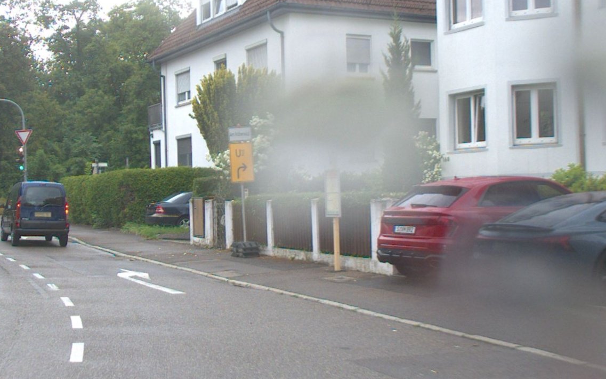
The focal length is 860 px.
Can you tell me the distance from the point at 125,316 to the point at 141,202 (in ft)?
66.8

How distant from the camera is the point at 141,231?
29.2 m

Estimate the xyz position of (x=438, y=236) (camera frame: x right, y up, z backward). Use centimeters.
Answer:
(207, -68, -1339)

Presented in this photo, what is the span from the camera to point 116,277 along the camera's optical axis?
631 inches

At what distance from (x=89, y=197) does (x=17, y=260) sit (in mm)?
14875

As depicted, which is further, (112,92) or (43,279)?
(112,92)

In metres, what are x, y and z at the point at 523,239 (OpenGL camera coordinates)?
(2.90, -0.63, -11.58)

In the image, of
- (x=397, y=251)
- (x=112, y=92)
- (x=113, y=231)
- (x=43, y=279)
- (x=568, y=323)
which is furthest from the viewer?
(x=112, y=92)

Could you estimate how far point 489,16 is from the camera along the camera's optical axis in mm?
22431

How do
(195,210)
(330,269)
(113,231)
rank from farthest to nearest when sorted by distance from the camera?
1. (113,231)
2. (195,210)
3. (330,269)

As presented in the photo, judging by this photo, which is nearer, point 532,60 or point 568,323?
point 568,323

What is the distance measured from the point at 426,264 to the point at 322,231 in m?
4.53

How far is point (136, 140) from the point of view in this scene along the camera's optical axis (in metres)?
66.3

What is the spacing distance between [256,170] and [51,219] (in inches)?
291

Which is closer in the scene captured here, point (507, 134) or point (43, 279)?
point (43, 279)

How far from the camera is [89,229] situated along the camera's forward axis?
32.5m

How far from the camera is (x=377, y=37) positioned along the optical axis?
3257cm

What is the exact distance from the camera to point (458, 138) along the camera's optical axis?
2384 centimetres

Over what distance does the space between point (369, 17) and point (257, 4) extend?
433cm

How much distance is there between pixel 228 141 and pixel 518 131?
7643mm

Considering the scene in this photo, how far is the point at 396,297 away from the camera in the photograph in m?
12.7

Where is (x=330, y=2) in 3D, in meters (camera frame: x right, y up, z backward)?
(0.98, 6.40, -31.17)

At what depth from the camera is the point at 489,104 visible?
73.7ft
